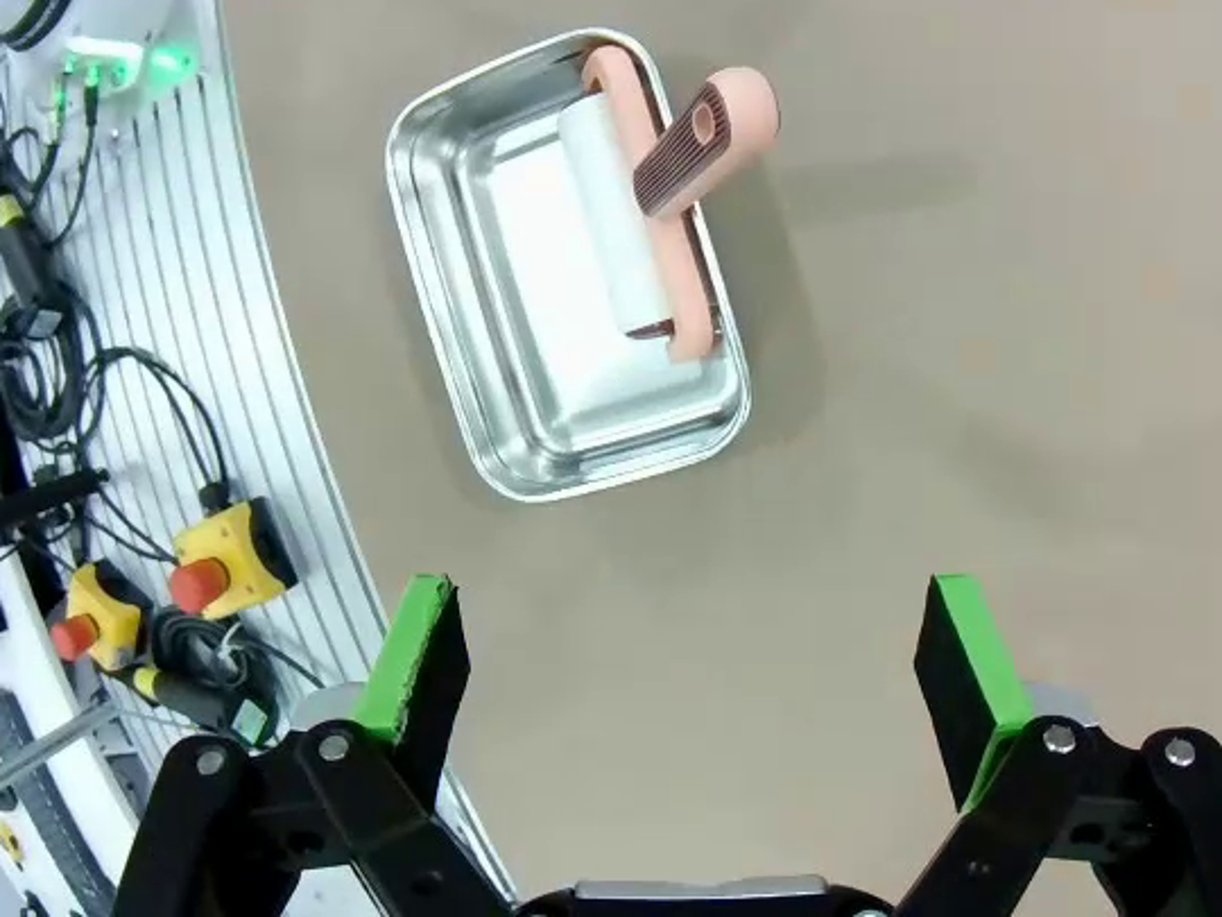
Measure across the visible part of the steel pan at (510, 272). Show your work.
Physical size ≈ 18.6 cm
Edge pixels: (498, 59), (630, 480)
Size in pixels = √((630 - 498)² + (480 - 59)²) = 441 px
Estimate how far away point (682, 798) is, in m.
0.41
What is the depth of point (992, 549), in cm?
37.1
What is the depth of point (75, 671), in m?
0.67
